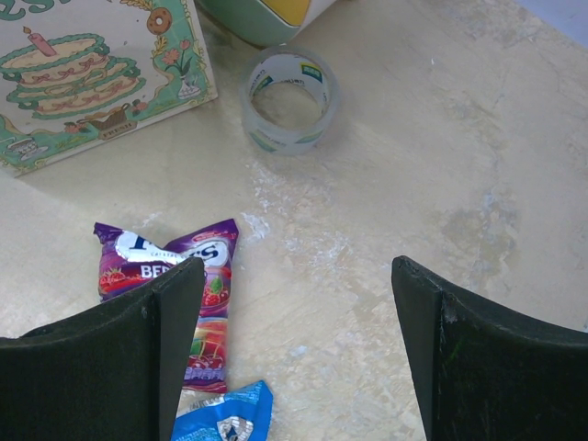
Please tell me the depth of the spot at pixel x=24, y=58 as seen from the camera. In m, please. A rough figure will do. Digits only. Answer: 0.22
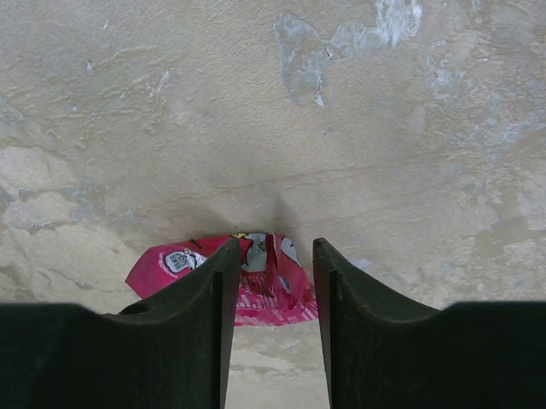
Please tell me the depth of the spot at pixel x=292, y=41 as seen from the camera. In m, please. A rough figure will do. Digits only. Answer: 0.13
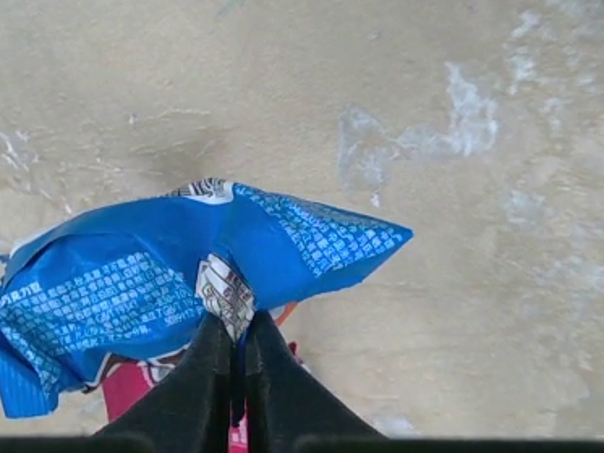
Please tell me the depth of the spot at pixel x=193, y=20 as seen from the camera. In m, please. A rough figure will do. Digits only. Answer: 0.22
